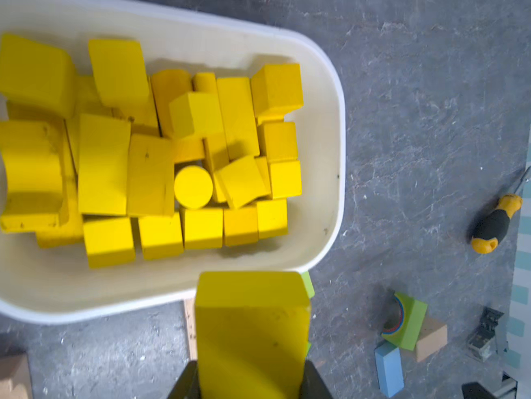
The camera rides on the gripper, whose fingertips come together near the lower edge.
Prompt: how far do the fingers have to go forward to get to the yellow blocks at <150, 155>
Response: 0.126 metres

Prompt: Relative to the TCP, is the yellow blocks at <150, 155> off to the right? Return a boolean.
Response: false

